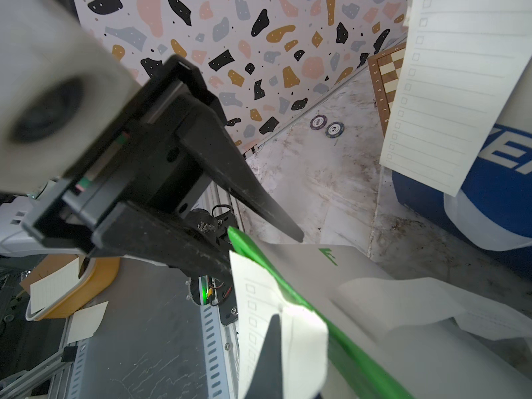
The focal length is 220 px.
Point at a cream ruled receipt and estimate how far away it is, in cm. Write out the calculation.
Position in the image: (472, 40)
Endpoints: (406, 49), (506, 100)
Size in pixels = √((506 - 406)² + (100 - 49)²) = 112 px
True size ≈ 7.1 cm
Depth = focal length × true size / size in pixels = 220 × 7.1 / 112 = 13.9 cm
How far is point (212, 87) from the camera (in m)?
0.520
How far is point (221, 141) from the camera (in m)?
0.107
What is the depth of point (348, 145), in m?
0.441
